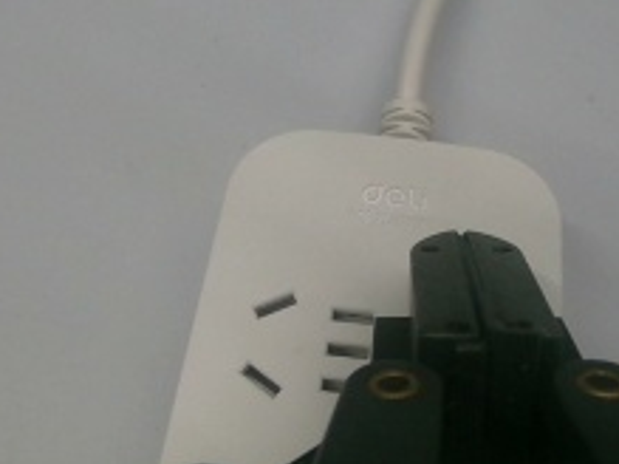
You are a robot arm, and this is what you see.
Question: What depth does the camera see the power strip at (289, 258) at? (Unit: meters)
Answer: Estimated at 0.124 meters.

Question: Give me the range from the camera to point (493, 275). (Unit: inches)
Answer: Somewhere near 3.3 inches.

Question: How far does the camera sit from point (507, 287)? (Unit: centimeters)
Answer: The depth is 8.2 centimeters.

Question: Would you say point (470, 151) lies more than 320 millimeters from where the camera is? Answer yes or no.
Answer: No

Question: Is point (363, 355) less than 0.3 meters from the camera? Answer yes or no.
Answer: Yes

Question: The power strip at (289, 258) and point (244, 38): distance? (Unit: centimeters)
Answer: Estimated: 8.7 centimeters.

